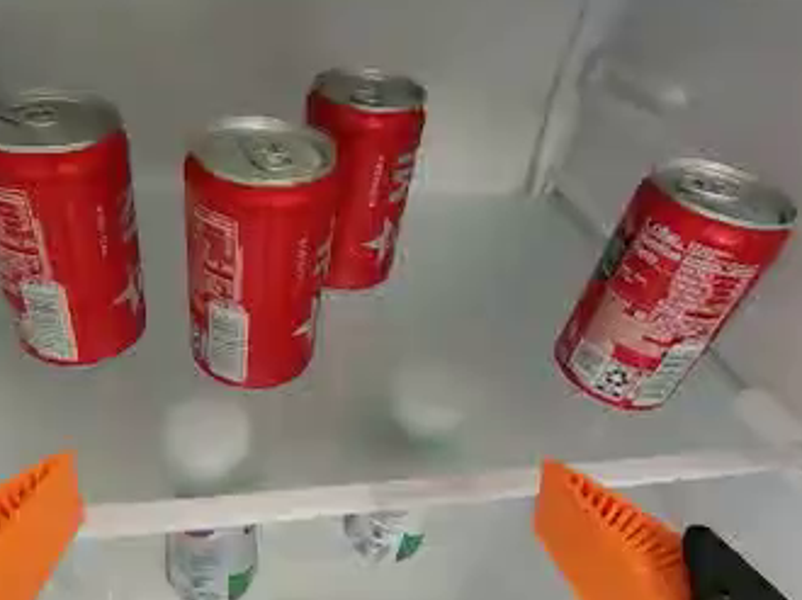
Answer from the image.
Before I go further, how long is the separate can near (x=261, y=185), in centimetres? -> The actual length of the separate can near (x=261, y=185) is close to 10.9 cm.
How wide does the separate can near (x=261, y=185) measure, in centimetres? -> The true width of the separate can near (x=261, y=185) is 5.3 cm.
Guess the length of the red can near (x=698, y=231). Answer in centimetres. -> The actual length of the red can near (x=698, y=231) is close to 11.1 cm.
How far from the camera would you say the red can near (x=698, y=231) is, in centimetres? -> The distance between the lens and the red can near (x=698, y=231) is 21.5 cm.
